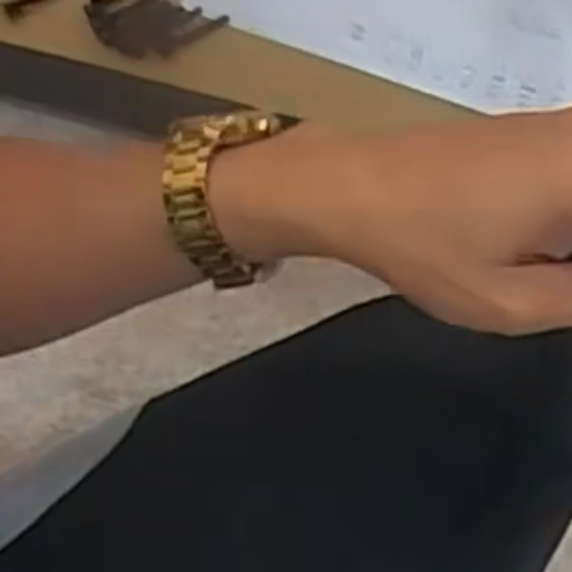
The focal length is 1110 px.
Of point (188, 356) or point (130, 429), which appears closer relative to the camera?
point (130, 429)

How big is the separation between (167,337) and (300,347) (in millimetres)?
157

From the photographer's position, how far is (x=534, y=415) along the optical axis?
19.12 inches

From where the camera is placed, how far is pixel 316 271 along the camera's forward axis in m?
0.72

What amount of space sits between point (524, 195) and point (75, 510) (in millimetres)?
291

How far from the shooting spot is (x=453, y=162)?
353mm

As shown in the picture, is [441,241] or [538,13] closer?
[441,241]

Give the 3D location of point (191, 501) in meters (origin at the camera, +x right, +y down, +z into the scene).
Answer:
(-0.044, 0.101, 0.519)

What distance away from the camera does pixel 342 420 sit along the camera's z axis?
20.20 inches

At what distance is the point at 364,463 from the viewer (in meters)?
0.50

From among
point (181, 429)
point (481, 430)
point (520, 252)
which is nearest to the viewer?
point (520, 252)

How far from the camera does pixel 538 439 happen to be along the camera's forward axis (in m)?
0.49

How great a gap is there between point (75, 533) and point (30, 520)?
2.5 cm

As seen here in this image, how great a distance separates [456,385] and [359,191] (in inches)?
6.61

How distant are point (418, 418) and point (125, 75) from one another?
344mm

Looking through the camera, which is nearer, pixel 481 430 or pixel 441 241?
pixel 441 241

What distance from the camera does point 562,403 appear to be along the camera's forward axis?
49.4 cm

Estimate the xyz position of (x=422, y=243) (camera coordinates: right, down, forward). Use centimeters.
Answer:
(4.3, -1.4, 35.2)

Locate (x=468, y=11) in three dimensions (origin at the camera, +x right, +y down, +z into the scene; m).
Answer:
(0.121, -0.181, 0.728)

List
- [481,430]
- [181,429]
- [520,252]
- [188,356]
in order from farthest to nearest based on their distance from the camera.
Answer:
[188,356]
[181,429]
[481,430]
[520,252]

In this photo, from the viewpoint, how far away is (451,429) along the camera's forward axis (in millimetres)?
491

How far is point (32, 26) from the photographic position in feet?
2.41

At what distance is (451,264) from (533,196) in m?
0.03
